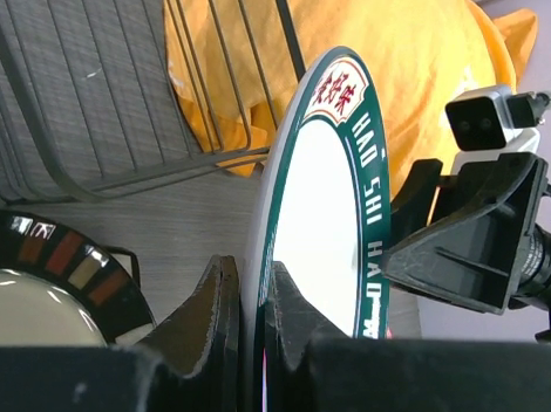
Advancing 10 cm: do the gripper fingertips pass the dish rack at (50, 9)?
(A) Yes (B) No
B
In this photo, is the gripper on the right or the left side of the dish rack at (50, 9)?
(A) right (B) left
A
